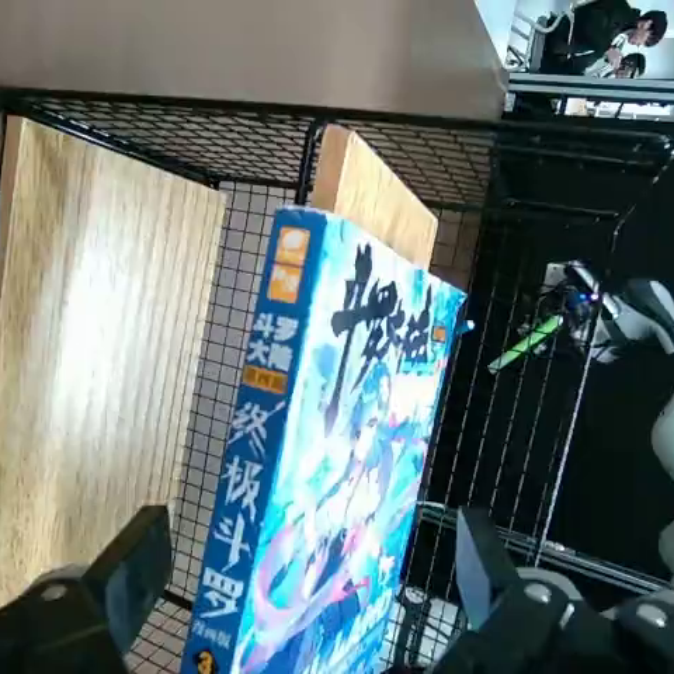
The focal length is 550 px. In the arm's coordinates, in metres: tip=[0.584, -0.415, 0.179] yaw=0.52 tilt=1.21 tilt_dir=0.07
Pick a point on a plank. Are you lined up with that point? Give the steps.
Plank: at (108, 239)
Spot straight below the gripper: (295, 513)
Gap right in the image: about 0.094 m (measured in the arm's xy plane; from this camera angle, the point appears left of the landing spot)
Gap up in the image: about 0.030 m
Image right, in the arm's axes = (cos(yaw), sin(yaw)) = (cos(0.52), sin(0.52)) = (0.868, 0.497)
Image up, in the arm's axes = (-sin(yaw), cos(yaw)) = (-0.497, 0.868)
Move = gap right * image right + gap up * image up = 0.094 * (0.868, 0.497) + 0.030 * (-0.497, 0.868) = (0.067, 0.073) m
Goal = tip + move = (0.584, -0.415) + (0.067, 0.073) = (0.651, -0.342) m
Length of the move = sqrt(0.067^2 + 0.073^2) = 0.099 m
Lined up (within 0.02 m)? 0.099 >= 0.02, so no
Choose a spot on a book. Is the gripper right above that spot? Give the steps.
Book: at (351, 336)
Spot straight below the gripper: (295, 513)
Gap right in the image: about 0.038 m
Gap up in the image: about 0.039 m
Image right, in the arm's axes = (cos(yaw), sin(yaw)) = (cos(0.52), sin(0.52)) = (0.868, 0.497)
Image up, in the arm's axes = (-sin(yaw), cos(yaw)) = (-0.497, 0.868)
Move = gap right * image right + gap up * image up = 0.038 * (0.868, 0.497) + 0.039 * (-0.497, 0.868) = (0.014, 0.053) m
Goal = tip + move = (0.584, -0.415) + (0.014, 0.053) = (0.598, -0.362) m
Length of the move = sqrt(0.014^2 + 0.053^2) = 0.055 m
Lined up (within 0.02 m)? 0.055 >= 0.02, so no
